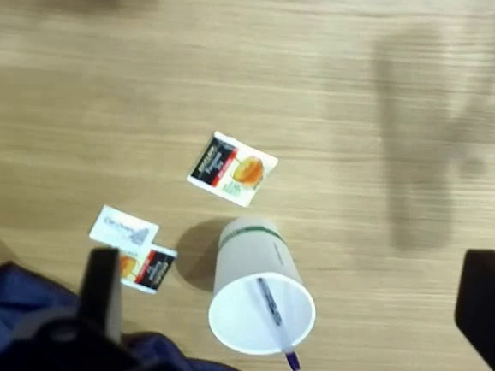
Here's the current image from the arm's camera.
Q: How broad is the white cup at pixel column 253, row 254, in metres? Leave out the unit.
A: 0.080
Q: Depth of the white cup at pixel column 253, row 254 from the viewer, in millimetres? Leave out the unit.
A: 527
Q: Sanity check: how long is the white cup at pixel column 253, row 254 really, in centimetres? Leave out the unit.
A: 11.9
